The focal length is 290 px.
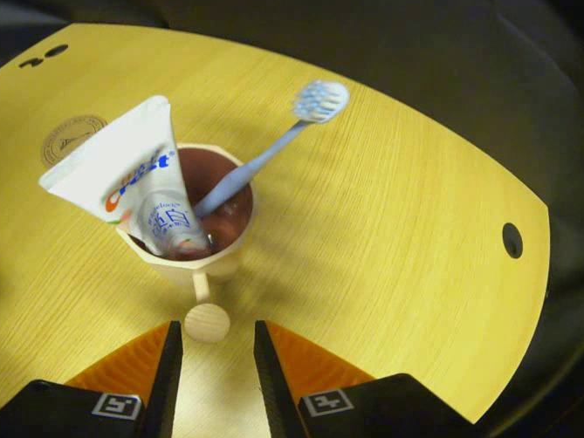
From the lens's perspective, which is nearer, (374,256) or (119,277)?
(119,277)

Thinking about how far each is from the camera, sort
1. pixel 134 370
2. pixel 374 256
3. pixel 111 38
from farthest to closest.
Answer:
pixel 111 38, pixel 374 256, pixel 134 370

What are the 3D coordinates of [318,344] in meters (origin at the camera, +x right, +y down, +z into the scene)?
(0.028, 0.114, 0.208)

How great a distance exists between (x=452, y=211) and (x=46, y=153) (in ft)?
1.572

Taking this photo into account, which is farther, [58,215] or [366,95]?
[366,95]

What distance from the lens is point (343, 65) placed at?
333mm

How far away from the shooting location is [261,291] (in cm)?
21.7

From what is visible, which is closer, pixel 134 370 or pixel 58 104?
pixel 134 370

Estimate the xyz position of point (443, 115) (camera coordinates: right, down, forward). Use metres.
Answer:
(0.235, -0.159, 0.345)

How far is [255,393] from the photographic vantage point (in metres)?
0.181

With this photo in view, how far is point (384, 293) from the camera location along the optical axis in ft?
0.776

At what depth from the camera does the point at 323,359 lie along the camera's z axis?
10.7 centimetres

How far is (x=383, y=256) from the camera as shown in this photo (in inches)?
9.89

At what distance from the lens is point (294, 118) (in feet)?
0.985

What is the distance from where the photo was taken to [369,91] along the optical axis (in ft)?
1.147

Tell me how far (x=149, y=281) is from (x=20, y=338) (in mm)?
152

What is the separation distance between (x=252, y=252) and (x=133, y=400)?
0.570 feet

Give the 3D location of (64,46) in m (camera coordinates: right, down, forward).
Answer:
(-0.416, -0.394, 0.311)

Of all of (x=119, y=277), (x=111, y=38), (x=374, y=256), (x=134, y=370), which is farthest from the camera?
(x=111, y=38)

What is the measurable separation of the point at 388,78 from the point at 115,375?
1.396ft

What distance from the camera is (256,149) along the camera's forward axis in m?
0.272

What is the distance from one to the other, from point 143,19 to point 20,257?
482 millimetres

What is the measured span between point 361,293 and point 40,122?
43.8cm
